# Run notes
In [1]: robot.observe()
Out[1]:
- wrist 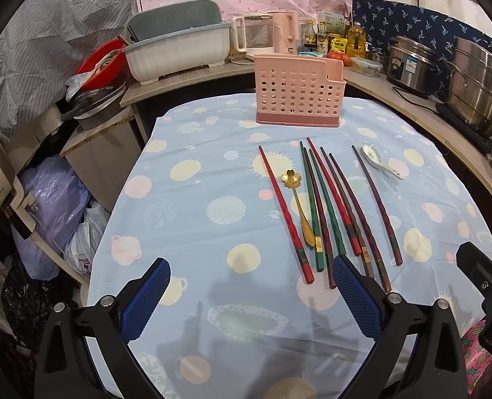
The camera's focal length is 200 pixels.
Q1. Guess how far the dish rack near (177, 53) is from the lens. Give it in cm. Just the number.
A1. 53.3

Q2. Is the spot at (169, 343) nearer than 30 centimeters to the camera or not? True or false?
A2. true

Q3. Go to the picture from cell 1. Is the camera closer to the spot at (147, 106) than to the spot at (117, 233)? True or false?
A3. false

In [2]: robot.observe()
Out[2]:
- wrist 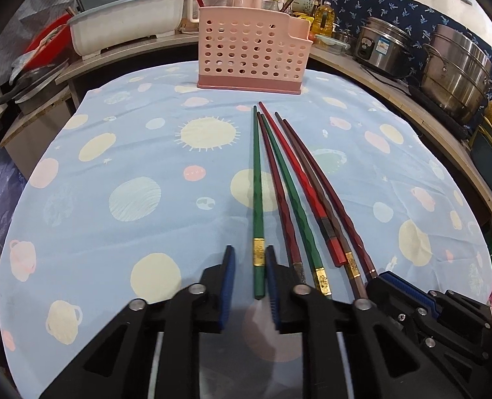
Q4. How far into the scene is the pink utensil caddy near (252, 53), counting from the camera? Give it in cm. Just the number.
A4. 25.1

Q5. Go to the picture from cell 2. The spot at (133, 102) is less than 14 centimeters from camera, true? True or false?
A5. false

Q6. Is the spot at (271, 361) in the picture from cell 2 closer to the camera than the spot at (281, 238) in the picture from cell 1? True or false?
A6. true

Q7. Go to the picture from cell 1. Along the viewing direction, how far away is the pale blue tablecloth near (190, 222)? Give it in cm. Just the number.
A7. 24.1

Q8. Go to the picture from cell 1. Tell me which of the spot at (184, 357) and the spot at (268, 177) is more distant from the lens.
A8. spot at (268, 177)

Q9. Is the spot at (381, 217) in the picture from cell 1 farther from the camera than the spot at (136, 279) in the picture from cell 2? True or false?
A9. true

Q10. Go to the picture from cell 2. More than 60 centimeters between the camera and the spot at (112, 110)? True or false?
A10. false

